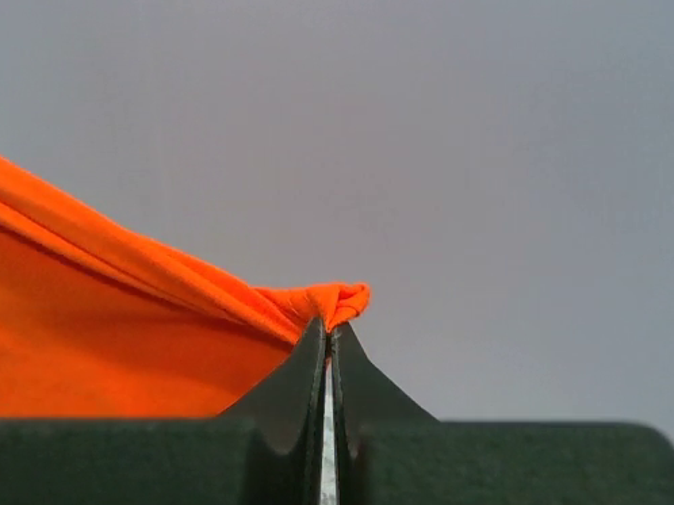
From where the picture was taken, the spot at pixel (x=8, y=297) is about 20.0 cm away.
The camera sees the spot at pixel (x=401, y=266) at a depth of 60.7 cm.
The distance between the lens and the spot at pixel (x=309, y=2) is 49.4 cm.
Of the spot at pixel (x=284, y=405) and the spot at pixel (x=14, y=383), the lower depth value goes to the spot at pixel (x=284, y=405).
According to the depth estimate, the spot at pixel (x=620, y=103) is 41.0 cm from the camera.
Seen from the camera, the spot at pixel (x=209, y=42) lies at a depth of 57.2 cm.
